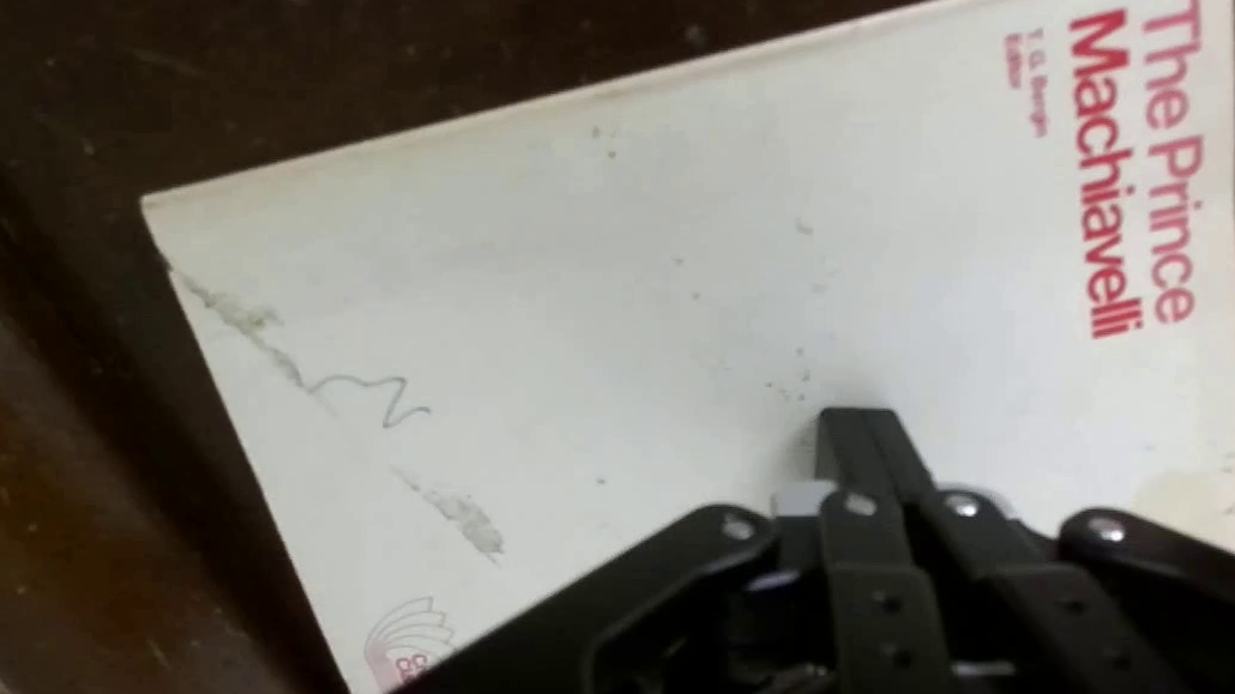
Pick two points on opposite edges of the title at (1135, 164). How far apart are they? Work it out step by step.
Actual size ≈ 2.3 cm
Endpoints: (1079, 167), (1203, 162)
Apparent size = √((1203 − 1079)² + (167 − 162)²) = 124 px
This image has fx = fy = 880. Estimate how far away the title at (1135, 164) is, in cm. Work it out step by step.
Distance = focal length × actual size / apparent size = 880 × 2.3 / 124 = 16.3 cm
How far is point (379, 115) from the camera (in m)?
0.155
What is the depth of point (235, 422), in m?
0.173
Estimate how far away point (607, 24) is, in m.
0.151
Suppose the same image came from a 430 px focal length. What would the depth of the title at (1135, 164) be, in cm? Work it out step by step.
Distance = focal length × actual size / apparent size = 430 × 2.3 / 124 = 8.0 cm
